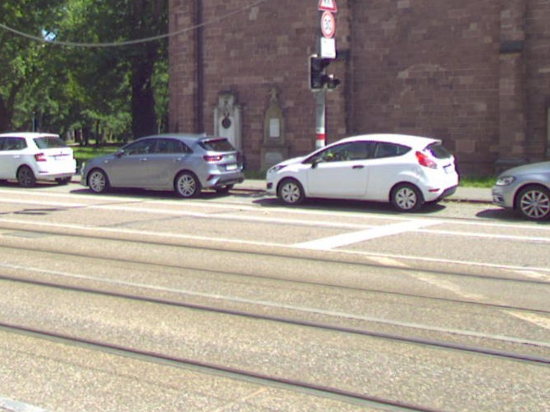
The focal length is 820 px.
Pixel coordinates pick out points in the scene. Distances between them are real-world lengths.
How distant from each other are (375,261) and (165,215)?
22.2ft

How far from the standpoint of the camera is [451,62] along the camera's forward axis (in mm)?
22903

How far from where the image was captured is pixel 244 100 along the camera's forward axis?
2520cm

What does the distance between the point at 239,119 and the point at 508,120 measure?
25.2 feet

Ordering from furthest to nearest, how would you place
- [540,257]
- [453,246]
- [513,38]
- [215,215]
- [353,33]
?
[353,33], [513,38], [215,215], [453,246], [540,257]

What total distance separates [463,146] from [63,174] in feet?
35.6

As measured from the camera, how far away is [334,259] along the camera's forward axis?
1021 cm

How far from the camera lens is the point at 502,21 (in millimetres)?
21938

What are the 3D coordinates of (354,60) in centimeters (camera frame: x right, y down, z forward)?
(224, -409, 2381)

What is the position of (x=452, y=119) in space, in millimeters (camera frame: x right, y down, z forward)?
(4696, -2335, 23043)

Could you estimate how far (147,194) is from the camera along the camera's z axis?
765 inches

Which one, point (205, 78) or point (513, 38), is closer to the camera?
point (513, 38)

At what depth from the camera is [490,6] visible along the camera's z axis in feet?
73.6

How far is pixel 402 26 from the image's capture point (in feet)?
76.3

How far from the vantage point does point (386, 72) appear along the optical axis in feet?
77.3

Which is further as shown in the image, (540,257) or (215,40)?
(215,40)

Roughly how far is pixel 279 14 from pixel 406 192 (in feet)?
32.5

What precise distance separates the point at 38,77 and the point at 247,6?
43.3 meters

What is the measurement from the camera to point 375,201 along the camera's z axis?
55.2 feet

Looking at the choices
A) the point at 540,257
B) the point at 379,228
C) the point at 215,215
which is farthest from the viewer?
the point at 215,215

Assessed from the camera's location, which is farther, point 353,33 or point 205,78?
point 205,78

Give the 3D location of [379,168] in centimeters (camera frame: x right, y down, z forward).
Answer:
(200, -76, 1669)

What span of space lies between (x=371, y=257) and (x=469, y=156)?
13128 mm
